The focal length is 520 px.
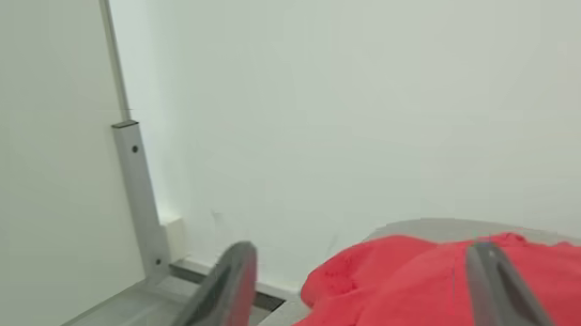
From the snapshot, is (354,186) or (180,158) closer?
(354,186)

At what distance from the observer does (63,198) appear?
862 millimetres

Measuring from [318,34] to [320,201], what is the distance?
260 millimetres

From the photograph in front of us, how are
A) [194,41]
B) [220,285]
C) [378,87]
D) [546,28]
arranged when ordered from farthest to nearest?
[194,41], [378,87], [546,28], [220,285]

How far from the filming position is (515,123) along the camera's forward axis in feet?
2.173

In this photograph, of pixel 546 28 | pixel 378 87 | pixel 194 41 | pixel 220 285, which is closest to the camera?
pixel 220 285

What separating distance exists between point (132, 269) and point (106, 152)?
0.226 metres

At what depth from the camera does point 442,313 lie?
28.2 centimetres

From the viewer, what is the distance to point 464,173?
28.18 inches

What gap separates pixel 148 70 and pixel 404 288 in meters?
0.781

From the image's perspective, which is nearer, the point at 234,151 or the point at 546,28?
the point at 546,28

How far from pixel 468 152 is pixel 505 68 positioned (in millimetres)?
119

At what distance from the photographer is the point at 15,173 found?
796 mm

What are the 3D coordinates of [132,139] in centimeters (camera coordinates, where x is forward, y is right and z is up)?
(95.2, -27.3, 3.6)

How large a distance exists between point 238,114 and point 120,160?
0.726 ft

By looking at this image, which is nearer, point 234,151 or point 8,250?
point 8,250

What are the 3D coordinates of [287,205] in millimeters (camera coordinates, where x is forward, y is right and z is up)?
(908, -5, -76)

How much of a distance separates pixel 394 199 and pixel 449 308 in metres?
0.512

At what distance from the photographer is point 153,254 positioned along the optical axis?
101.2cm

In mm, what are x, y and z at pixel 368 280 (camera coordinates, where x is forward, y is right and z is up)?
(341, 52, -80)

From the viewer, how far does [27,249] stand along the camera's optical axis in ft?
2.681

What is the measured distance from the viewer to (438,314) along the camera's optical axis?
28.2cm

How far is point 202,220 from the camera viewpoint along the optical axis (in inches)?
40.87
